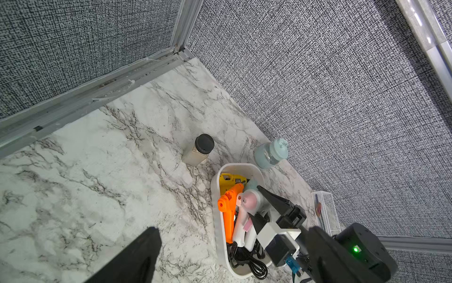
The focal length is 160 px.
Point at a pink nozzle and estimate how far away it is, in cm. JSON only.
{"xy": [249, 199], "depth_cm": 32.8}
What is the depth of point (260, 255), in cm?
37.7
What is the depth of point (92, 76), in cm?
39.6
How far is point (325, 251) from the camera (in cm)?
7.2
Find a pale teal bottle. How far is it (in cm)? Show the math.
Location: (269, 154)
Endpoints: (254, 160), (287, 148)
Span in pixels = sqrt((287 - 254)^2 + (160 - 148)^2) = 35 px
Real span ≈ 11.5 cm
Depth = focal length * real span / span in pixels = 160 * 11.5 / 35 = 52.6 cm
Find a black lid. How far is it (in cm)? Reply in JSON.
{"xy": [199, 151], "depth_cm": 35.6}
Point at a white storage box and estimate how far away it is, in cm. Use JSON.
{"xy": [217, 220], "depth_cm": 37.9}
